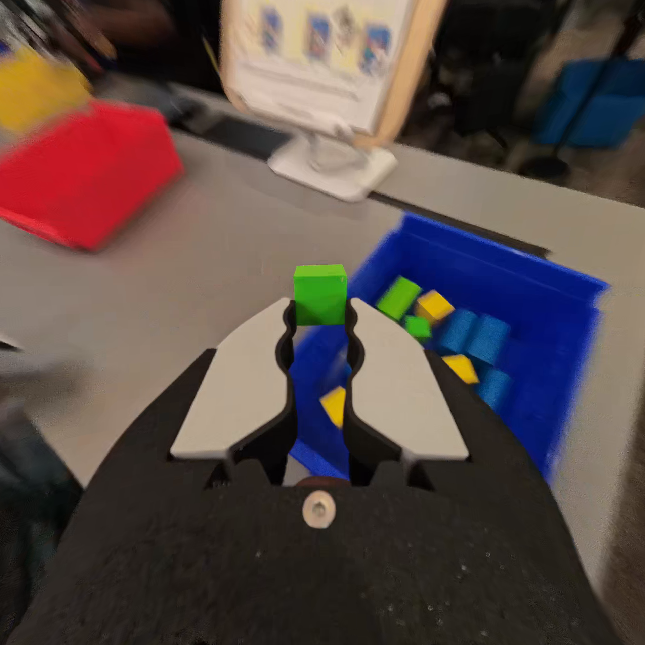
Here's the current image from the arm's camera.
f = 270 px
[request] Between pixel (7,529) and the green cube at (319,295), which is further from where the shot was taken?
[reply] Pixel (7,529)
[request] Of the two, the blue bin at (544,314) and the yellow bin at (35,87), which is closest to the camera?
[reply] The blue bin
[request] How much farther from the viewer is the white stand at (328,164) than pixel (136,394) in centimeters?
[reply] 19.1 cm
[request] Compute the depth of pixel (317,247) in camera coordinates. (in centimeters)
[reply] 44.8 cm
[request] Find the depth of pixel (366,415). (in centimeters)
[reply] 7.1 cm
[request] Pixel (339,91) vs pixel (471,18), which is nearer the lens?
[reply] Pixel (339,91)
